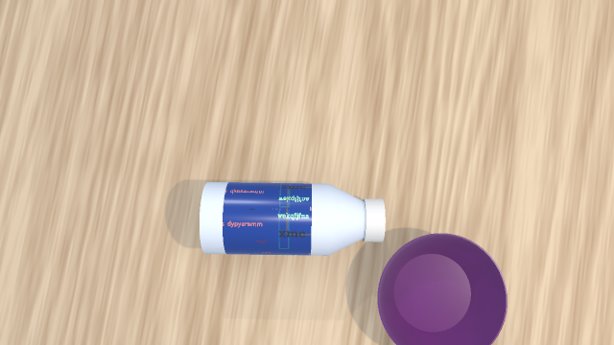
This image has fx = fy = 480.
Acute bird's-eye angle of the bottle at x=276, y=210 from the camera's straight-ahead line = 90 degrees
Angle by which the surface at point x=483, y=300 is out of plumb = 32 degrees
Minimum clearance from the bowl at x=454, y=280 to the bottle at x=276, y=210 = 1 centimetre
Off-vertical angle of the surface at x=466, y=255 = 31 degrees
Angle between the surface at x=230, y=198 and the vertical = 59 degrees
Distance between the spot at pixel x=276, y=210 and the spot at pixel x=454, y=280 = 15 centimetres
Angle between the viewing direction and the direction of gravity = 5 degrees
